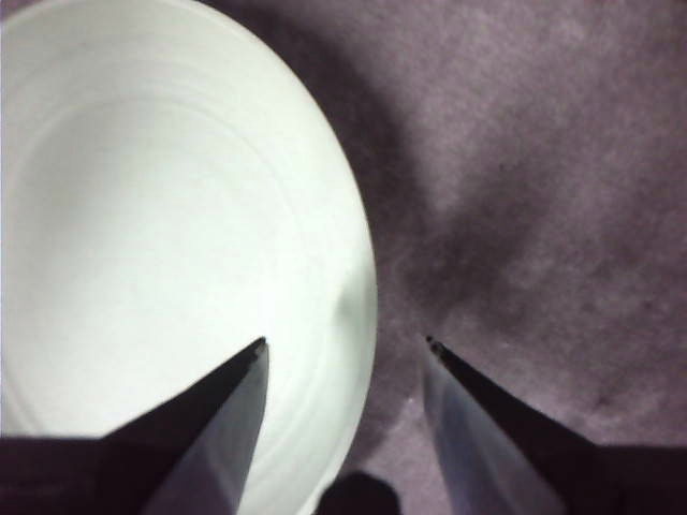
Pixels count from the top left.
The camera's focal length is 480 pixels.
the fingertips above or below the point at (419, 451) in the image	Above
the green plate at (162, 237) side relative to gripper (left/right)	Left
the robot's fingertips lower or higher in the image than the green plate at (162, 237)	Lower
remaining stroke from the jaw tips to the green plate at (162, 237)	0.056 meters
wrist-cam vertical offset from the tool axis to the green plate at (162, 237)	Up by 0.014 meters
